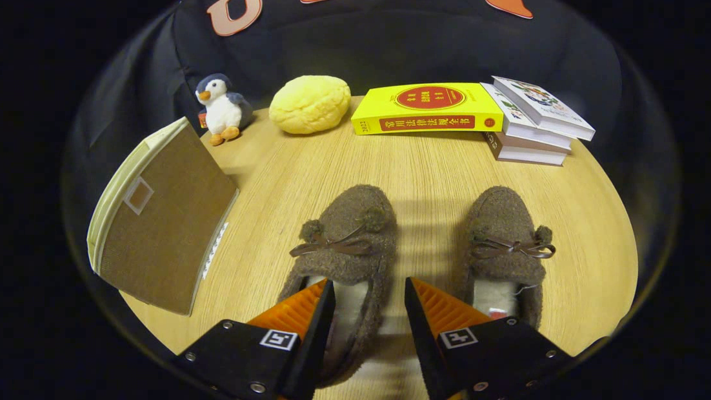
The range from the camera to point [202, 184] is 9.9in.
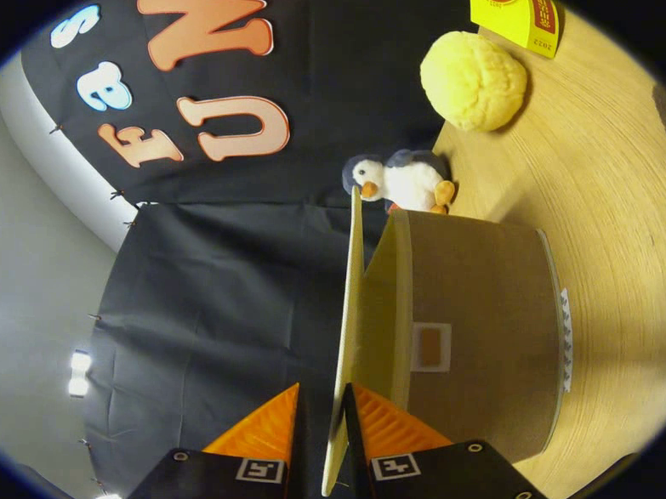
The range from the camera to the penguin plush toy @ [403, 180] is 19.2in.
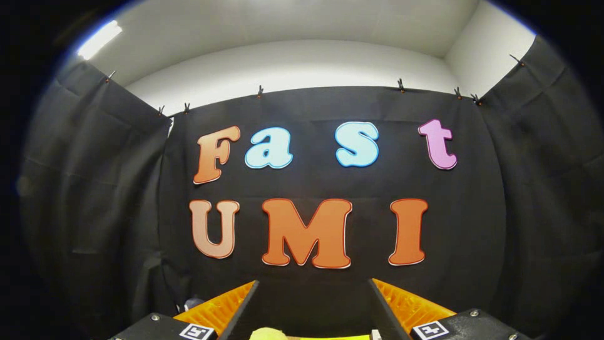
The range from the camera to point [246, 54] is 65.8in.
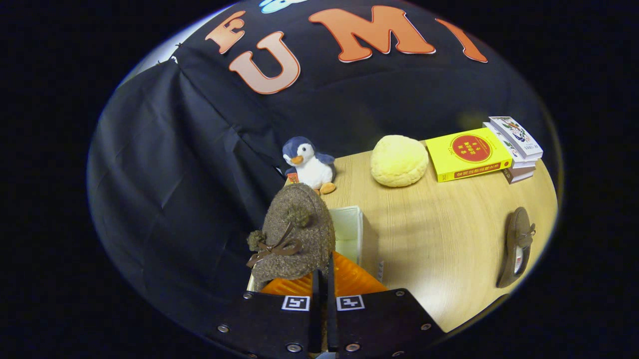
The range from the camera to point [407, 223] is 14.1in.
